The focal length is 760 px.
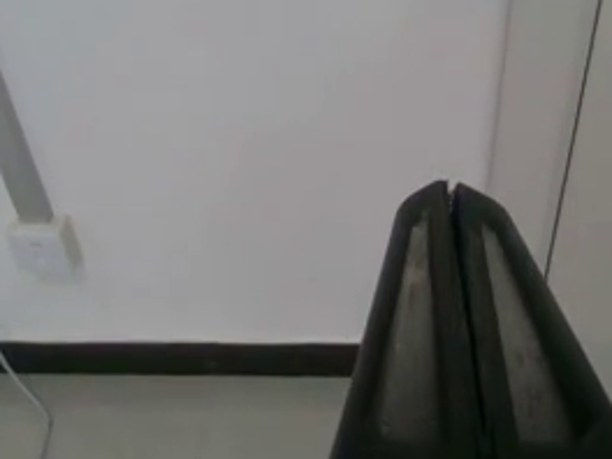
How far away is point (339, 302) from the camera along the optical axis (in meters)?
0.96

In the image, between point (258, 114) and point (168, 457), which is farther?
point (168, 457)

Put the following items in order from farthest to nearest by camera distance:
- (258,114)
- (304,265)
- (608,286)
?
(304,265) → (258,114) → (608,286)

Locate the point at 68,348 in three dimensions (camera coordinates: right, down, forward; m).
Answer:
(-0.311, 0.159, 1.052)

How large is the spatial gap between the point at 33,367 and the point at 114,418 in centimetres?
14.1

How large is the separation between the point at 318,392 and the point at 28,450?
0.37 metres

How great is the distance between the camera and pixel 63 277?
96.7 cm

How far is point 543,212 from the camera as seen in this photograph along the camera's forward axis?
0.52 meters

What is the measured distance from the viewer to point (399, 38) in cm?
71.7

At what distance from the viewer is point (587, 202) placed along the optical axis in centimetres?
50.1

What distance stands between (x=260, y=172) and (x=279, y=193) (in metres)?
0.03

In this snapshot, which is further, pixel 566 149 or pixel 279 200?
pixel 279 200

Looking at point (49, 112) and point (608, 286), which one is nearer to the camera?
point (608, 286)

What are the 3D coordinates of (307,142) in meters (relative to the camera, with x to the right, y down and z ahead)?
(0.003, -0.090, 0.804)

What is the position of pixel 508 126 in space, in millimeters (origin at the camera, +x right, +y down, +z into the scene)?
(183, -93, 677)

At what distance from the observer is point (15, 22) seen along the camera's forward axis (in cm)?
74.7

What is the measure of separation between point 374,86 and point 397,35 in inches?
2.32

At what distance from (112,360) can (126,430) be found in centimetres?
9.7

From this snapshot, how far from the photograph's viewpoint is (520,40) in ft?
2.05

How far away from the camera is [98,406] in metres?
1.05

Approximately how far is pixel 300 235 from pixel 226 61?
22.9cm

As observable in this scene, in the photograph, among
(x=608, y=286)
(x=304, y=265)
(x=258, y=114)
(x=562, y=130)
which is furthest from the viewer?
(x=304, y=265)

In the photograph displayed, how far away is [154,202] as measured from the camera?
0.88 m
